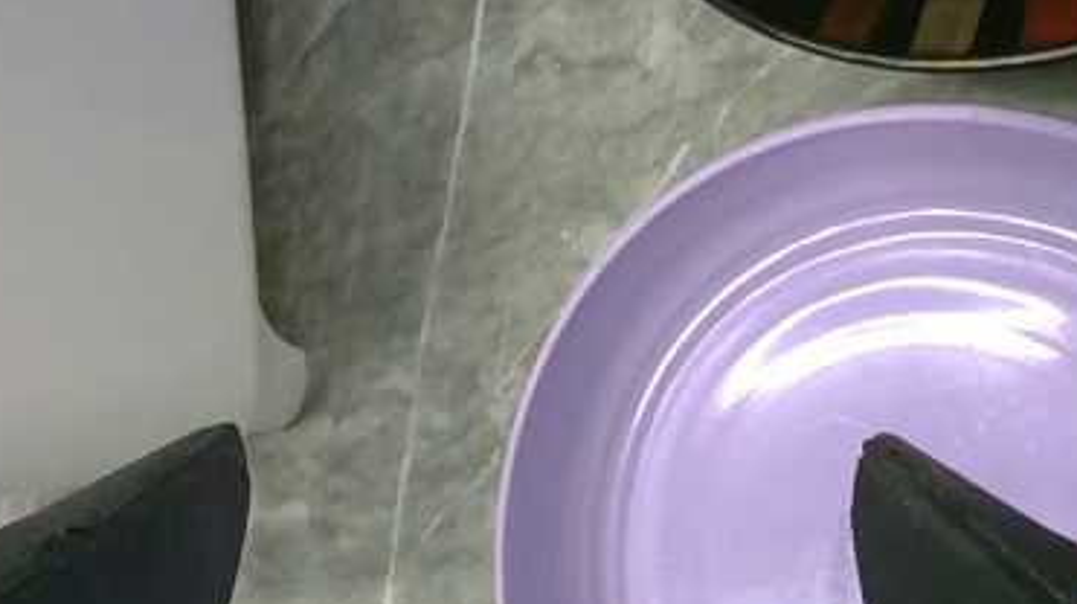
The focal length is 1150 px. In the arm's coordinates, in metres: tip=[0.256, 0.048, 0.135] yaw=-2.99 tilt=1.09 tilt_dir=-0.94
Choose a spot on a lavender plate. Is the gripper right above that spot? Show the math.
Lavender plate: at (1029, 297)
Spot straight below the gripper: (932, 417)
Offset right in the picture: about 0.021 m
Offset up in the picture: about 0.023 m
Picture right, in the arm's axes = (cos(yaw), sin(yaw)) = (cos(-2.99), sin(-2.99)) = (-0.989, -0.151)
Picture up, in the arm's axes = (-sin(yaw), cos(yaw)) = (0.151, -0.989)
Move = offset right * picture right + offset up * picture up = 0.021 * (-0.989, -0.151) + 0.023 * (0.151, -0.989) = (-0.017, -0.026) m
Goal = tip + move = (0.256, 0.048) + (-0.017, -0.026) = (0.239, 0.022) m
Length of the move = sqrt((-0.017)^2 + (-0.026)^2) = 0.031 m
Lined up (within 0.02 m)? 0.031 >= 0.02, so no
